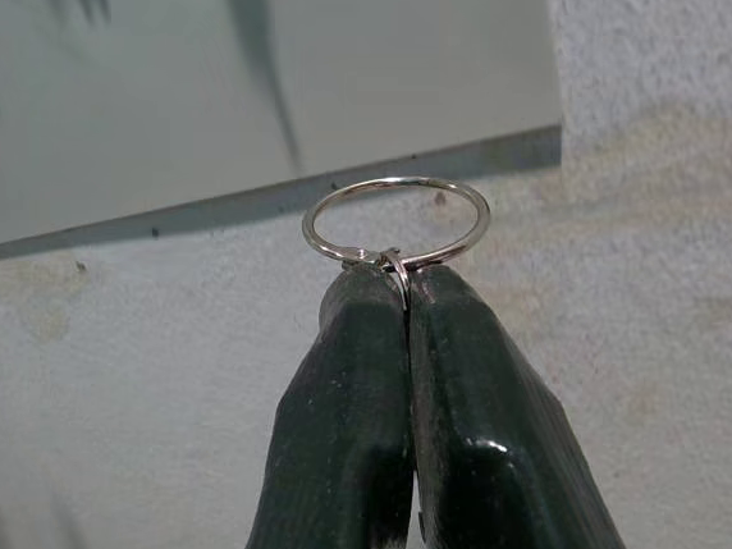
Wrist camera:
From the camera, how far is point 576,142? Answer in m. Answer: 0.130 metres
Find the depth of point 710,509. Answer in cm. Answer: 16.6 centimetres
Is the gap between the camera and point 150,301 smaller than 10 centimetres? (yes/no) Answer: no
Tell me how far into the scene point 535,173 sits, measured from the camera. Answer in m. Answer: 0.137 metres
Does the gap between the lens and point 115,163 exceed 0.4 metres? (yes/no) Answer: no
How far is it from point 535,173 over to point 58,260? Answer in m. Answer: 0.213 metres
